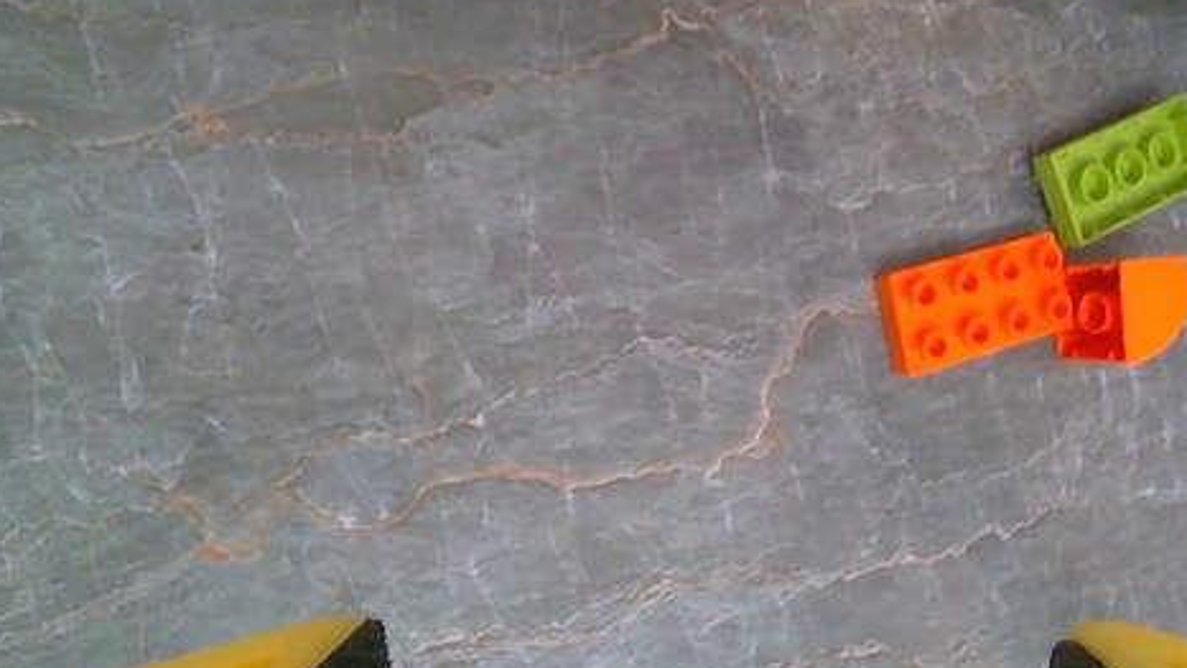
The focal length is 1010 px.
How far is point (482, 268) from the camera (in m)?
0.262
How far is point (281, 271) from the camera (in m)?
0.244
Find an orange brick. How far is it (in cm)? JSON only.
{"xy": [981, 302], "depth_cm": 30.8}
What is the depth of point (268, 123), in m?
0.243
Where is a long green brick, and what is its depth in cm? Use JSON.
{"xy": [1134, 167], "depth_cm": 33.3}
